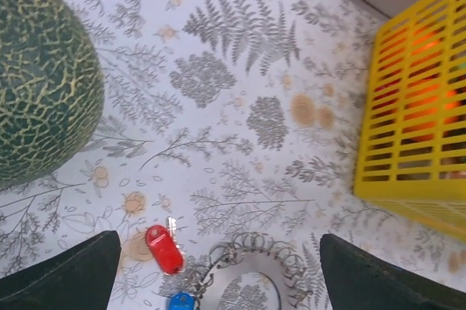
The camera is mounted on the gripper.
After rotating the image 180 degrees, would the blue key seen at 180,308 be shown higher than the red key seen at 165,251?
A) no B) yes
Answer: B
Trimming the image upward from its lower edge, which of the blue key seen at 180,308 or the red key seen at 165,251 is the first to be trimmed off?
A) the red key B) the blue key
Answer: B
